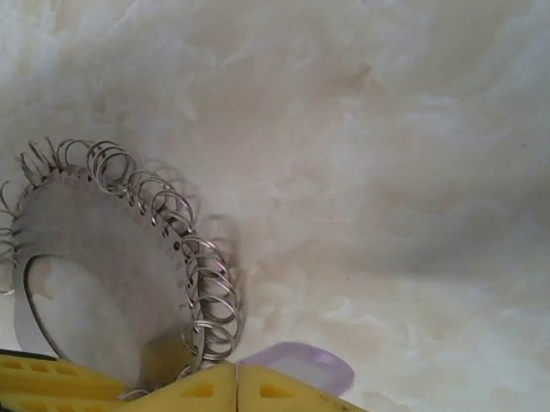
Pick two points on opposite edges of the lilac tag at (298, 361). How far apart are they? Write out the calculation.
Physical size ≈ 3.7 cm
Edge pixels: (263, 350), (353, 380)
Size in the image = √((353 - 263)² + (380 - 350)²) = 95 px
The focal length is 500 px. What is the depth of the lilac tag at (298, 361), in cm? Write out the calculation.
Distance from the camera = focal length · physical size / size in the image = 500 · 3.7 / 95 = 19.5 cm
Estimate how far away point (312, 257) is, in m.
0.193
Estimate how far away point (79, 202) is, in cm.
28.4
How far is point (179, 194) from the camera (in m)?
0.239
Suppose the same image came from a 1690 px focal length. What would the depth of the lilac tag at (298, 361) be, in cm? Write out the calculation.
Distance from the camera = focal length · physical size / size in the image = 1690 · 3.7 / 95 = 65.8 cm
